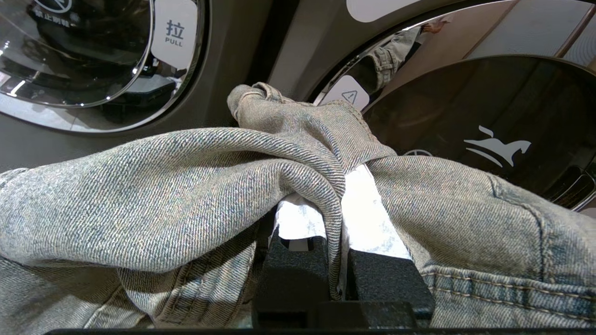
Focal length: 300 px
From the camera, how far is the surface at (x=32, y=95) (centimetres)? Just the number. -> 49
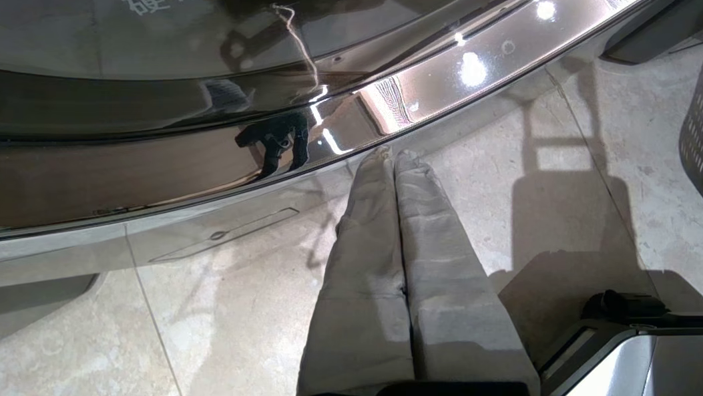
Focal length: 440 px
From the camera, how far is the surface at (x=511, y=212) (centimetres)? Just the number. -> 63
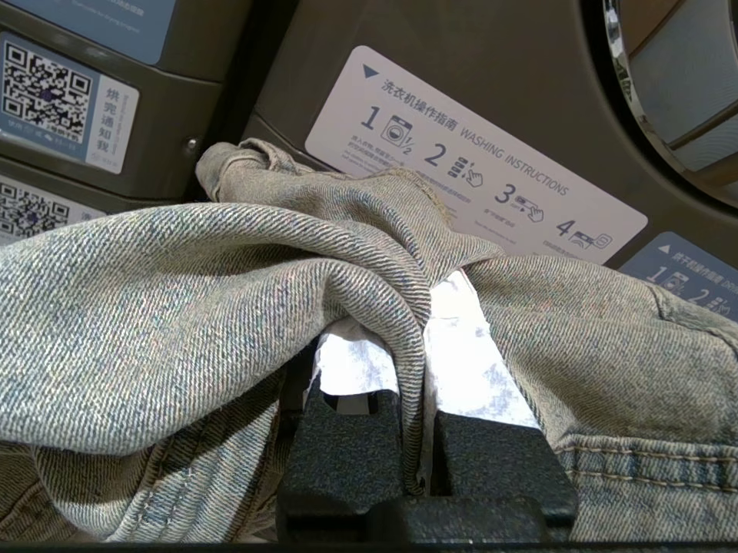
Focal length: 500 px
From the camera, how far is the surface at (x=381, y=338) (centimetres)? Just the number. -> 10
